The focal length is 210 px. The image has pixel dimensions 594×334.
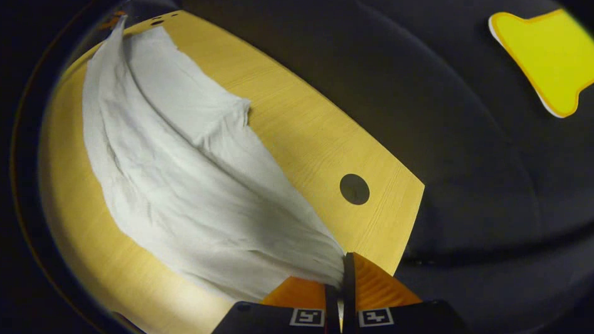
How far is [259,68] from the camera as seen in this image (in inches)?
13.72

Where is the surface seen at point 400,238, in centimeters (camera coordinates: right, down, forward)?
(14.4, 11.9, 24.4)

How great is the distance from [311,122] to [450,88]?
213 mm

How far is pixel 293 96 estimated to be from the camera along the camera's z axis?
333 millimetres

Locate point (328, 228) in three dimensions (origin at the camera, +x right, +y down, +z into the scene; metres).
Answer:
(0.035, 0.082, 0.223)

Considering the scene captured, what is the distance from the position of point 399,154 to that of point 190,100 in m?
0.366

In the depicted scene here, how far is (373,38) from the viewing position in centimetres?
19.3

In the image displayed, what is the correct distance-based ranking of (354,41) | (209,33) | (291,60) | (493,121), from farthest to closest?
(209,33) → (291,60) → (354,41) → (493,121)

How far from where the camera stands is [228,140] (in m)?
0.241

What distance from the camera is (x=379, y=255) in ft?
0.731

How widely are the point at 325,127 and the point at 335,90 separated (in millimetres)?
81

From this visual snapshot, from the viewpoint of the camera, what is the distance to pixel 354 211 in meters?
0.249

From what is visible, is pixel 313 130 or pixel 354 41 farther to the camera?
pixel 313 130

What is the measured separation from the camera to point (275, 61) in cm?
37.2

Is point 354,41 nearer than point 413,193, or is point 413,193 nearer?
point 354,41

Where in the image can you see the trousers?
[182, 186]

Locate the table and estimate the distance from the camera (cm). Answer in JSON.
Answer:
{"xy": [309, 137], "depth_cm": 29.5}

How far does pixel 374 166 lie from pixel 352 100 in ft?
0.432

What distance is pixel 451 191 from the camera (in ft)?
0.964
